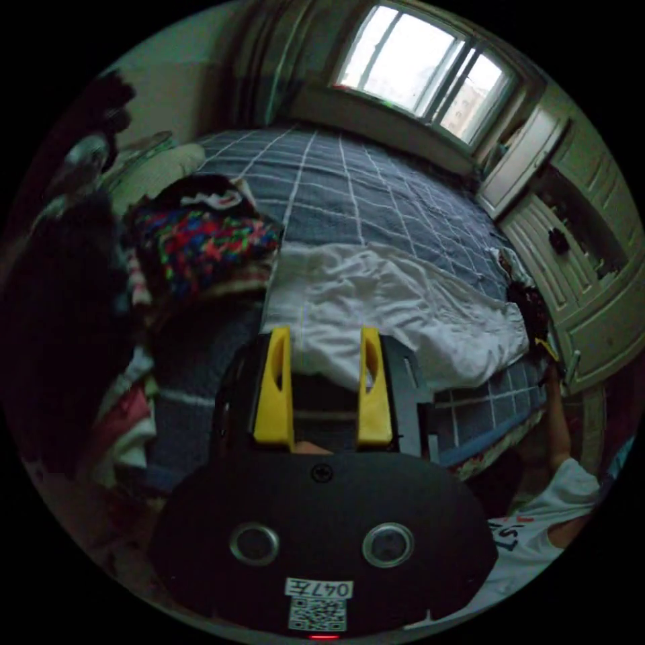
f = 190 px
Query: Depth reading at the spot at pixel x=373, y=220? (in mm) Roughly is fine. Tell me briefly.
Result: Approximately 596 mm.
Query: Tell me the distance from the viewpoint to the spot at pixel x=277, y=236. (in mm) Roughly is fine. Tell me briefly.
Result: Depth: 357 mm.
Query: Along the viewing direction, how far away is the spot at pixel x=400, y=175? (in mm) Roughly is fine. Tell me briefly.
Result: 1014 mm or so.
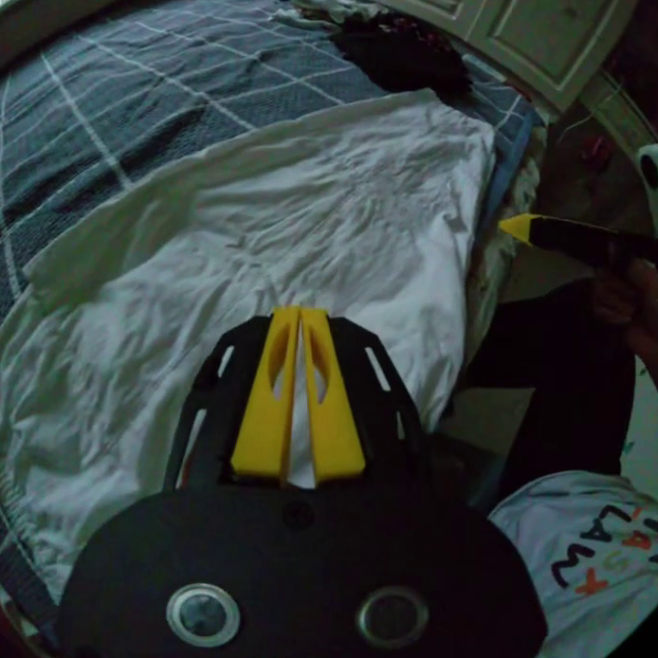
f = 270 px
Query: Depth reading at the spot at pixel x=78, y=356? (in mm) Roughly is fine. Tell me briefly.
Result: Approximately 185 mm.
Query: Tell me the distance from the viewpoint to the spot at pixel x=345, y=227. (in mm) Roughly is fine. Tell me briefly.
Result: Depth: 317 mm.
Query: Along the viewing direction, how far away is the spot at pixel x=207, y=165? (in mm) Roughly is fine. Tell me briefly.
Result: 271 mm or so.
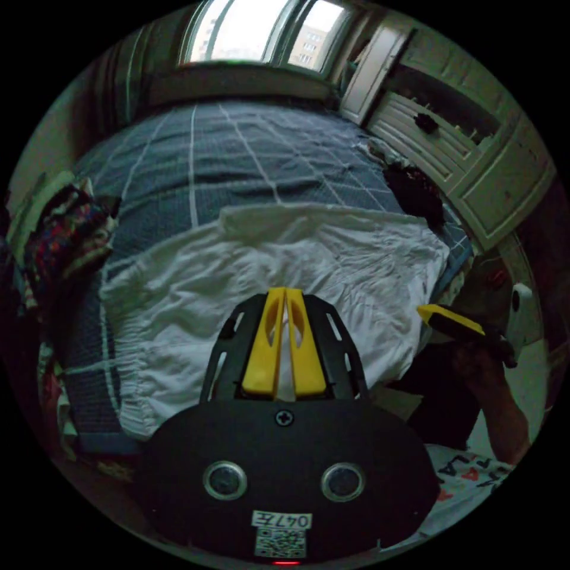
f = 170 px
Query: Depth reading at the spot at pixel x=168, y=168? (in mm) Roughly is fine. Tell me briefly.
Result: Approximately 367 mm.
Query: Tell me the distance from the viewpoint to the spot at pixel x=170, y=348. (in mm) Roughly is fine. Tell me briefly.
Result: Depth: 180 mm.
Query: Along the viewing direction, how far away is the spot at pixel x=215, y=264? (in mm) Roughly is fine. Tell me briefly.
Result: 247 mm or so.
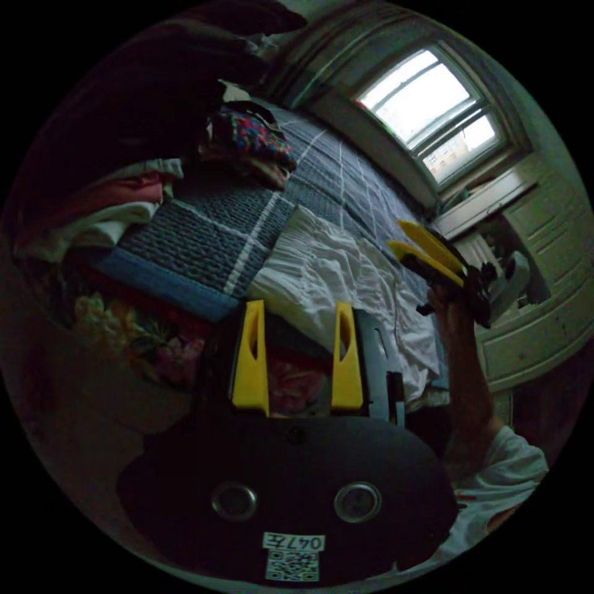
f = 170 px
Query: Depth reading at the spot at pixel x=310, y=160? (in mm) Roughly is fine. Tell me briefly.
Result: Approximately 636 mm.
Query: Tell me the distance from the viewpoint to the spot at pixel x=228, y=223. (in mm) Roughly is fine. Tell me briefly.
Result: Depth: 281 mm.
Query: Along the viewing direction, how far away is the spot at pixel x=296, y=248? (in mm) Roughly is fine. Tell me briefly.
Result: 311 mm or so.
